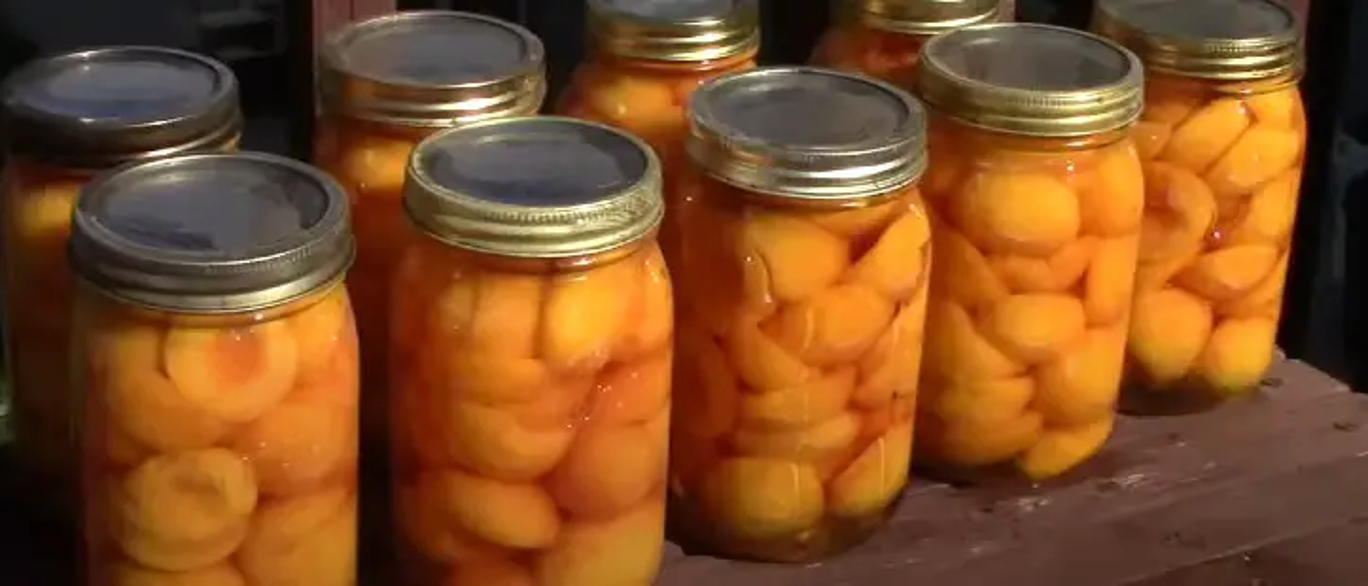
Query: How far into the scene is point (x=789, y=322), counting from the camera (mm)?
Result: That's 1008mm.
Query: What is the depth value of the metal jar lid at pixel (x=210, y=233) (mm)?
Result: Looks like 922mm.
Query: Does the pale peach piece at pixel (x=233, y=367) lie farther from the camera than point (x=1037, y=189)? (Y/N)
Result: N
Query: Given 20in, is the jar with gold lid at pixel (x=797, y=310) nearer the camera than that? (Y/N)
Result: N
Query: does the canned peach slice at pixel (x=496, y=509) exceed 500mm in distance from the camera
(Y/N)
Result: Y
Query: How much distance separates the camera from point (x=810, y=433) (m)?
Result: 1.032m, roughly.
